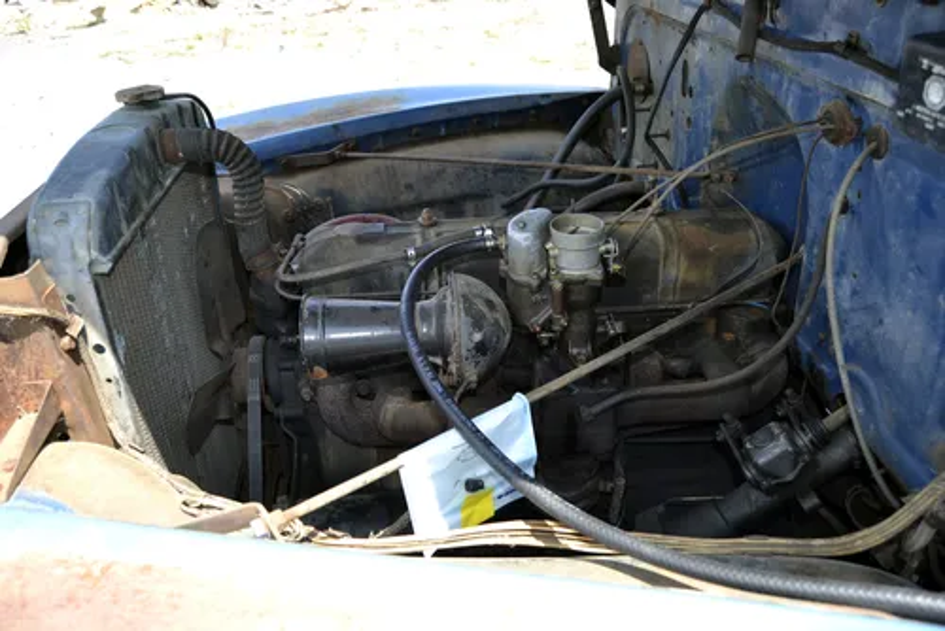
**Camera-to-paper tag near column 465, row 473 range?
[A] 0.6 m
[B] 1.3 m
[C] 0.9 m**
[B]

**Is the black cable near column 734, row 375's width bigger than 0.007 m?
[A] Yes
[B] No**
[A]

